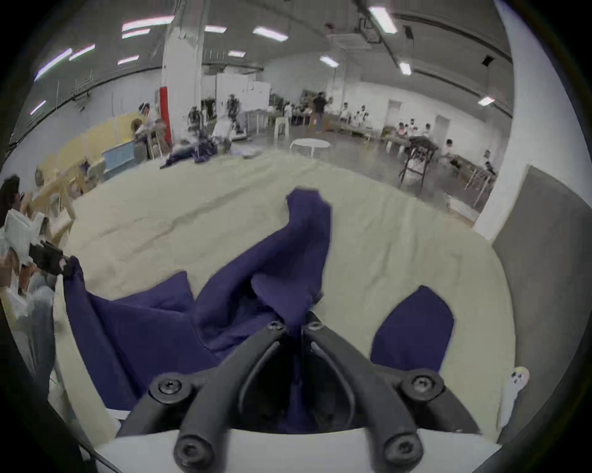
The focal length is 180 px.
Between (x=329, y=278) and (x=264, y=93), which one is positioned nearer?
(x=329, y=278)

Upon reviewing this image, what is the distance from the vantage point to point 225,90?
3387 mm

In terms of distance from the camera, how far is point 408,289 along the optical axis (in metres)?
0.281

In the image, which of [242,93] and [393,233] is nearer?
[393,233]

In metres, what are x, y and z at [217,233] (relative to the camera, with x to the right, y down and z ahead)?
(-0.174, -0.008, 0.364)

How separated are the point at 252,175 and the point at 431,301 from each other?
2.251 feet

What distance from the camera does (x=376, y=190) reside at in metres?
0.648

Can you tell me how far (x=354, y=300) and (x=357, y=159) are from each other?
373.6 cm

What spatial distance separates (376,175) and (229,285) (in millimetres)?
2961

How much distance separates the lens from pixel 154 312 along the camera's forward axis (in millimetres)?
196

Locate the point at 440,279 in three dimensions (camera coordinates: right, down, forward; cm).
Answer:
(32.3, 9.5, 29.9)

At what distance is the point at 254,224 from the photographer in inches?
15.65

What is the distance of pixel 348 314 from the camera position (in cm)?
24.5

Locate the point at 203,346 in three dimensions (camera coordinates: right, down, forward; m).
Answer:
(-0.104, 0.123, 0.154)

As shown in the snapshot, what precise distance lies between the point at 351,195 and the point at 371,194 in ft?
0.320

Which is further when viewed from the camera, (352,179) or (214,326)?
(352,179)

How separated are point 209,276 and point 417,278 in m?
0.404

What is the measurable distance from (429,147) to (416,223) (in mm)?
2435

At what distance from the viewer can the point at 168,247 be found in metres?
0.315

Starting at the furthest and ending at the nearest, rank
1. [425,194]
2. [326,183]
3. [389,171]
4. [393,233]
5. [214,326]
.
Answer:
[389,171], [425,194], [326,183], [393,233], [214,326]

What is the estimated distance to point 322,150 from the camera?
12.089ft

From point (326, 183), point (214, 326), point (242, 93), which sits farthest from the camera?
point (242, 93)

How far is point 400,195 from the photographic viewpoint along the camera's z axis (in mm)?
647
